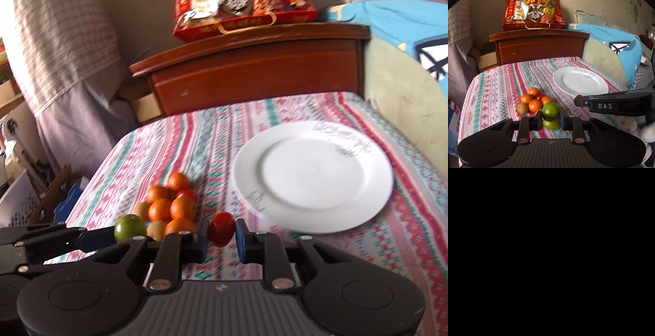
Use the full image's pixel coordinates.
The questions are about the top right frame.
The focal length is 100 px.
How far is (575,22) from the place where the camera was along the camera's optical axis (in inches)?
24.63

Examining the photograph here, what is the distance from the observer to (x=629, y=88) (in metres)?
0.34

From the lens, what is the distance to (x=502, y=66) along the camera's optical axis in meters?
0.35

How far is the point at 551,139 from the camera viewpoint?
0.06 meters

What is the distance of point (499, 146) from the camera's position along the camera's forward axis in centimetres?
4.9

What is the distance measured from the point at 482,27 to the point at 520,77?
0.62 metres

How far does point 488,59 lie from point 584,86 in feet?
1.62

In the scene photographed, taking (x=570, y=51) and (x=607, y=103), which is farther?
(x=570, y=51)

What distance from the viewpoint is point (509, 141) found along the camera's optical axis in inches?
2.21

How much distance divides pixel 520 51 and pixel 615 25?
3.647 feet

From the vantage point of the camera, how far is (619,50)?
1.039ft

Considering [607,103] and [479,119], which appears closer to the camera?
[607,103]

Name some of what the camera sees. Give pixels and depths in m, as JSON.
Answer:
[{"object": "red gift box", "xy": [533, 14], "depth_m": 0.436}, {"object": "green citrus fruit", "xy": [550, 111], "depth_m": 0.139}, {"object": "red tomato", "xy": [540, 96], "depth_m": 0.247}, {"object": "blue cushion", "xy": [626, 49], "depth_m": 0.281}, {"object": "plate", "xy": [580, 81], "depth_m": 0.336}, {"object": "table", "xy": [500, 84], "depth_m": 0.304}]

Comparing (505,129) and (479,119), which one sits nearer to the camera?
(505,129)

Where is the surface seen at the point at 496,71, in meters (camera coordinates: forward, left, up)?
(0.342, 0.225, 0.072)

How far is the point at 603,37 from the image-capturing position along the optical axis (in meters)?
0.37

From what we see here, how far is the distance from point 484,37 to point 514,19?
328 mm

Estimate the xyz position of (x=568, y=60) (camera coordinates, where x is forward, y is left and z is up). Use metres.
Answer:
(0.482, -0.086, 0.150)
